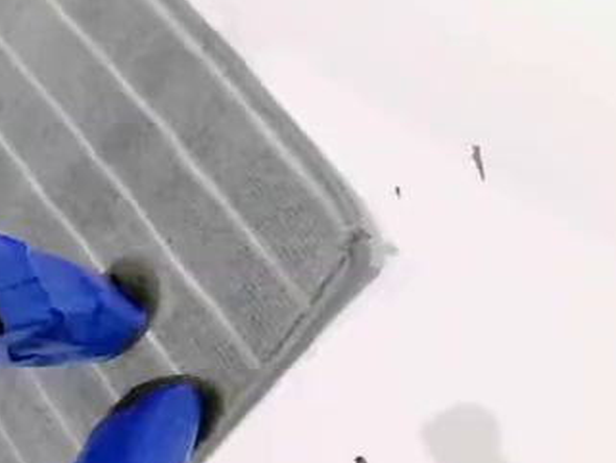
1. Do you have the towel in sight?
Yes.
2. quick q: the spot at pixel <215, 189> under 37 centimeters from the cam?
Yes.
